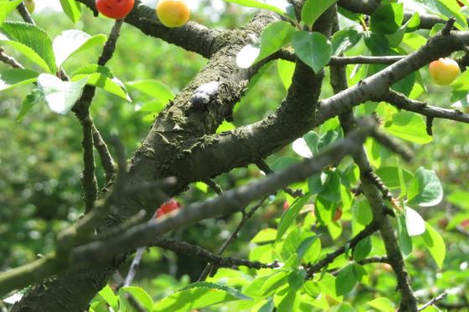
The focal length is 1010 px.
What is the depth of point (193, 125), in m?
0.520
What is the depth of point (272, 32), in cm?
47.4
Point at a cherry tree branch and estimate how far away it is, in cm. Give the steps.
Pixel: (209, 255)
Opposite edges: (154, 242), (277, 267)
Size in the image = √((277 − 154)² + (267 − 242)²) = 126 px
Physical size ≈ 7.0 cm
Distance from the camera = focal length × physical size ÷ size in the image = 1010 × 7.0 ÷ 126 = 56.1 cm
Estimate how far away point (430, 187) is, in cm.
61.2
